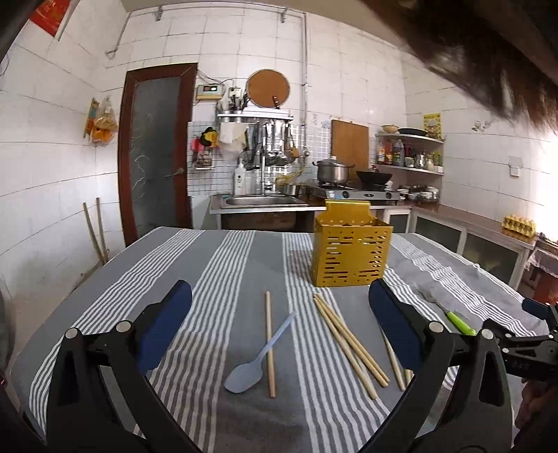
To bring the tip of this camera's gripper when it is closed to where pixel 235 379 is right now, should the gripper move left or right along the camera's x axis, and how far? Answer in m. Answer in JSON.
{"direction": "left", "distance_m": 0.048}

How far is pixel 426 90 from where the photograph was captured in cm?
161.6

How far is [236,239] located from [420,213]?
1.502 metres

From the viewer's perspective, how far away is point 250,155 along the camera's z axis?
5.279 ft

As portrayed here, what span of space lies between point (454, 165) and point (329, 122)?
1317 mm

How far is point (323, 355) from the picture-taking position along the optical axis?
24.0 cm

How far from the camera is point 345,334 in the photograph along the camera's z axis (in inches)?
10.86

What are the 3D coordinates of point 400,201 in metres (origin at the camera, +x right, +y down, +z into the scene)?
(1.071, -0.183, 1.668)

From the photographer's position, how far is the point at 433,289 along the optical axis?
365 mm

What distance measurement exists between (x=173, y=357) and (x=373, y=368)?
0.253 meters

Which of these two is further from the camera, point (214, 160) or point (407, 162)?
point (407, 162)

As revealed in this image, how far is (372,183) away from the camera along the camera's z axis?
160.1 centimetres

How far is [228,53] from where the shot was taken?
1.379m

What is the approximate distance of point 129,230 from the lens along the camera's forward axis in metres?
1.536

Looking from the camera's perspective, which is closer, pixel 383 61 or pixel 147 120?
pixel 147 120

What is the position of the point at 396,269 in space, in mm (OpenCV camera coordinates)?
(294, 118, 471)

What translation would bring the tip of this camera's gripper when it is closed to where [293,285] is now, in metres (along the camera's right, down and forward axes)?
(0.030, 0.091, 0.289)

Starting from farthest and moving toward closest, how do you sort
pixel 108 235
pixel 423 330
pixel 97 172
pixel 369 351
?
pixel 108 235, pixel 97 172, pixel 369 351, pixel 423 330

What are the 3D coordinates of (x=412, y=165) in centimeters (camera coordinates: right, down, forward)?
(130.4, -55.7, 175.7)

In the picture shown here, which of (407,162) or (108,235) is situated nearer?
(108,235)

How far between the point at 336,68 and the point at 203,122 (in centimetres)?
137.4

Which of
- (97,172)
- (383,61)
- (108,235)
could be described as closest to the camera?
(97,172)

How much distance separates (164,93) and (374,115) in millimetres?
2004

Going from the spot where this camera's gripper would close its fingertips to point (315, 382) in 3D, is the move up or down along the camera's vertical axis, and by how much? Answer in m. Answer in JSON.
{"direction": "down", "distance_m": 0.150}

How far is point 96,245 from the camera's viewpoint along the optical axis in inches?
49.64

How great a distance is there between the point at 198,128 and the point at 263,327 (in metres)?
1.614

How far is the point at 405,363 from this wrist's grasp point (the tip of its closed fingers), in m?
0.089
